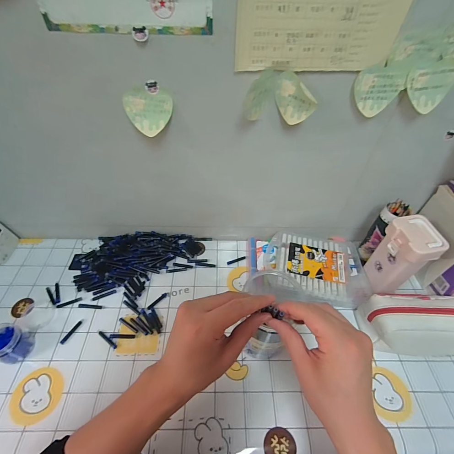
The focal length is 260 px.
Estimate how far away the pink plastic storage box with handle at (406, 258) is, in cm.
51.4
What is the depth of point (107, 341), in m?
0.472
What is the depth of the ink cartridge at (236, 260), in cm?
61.0
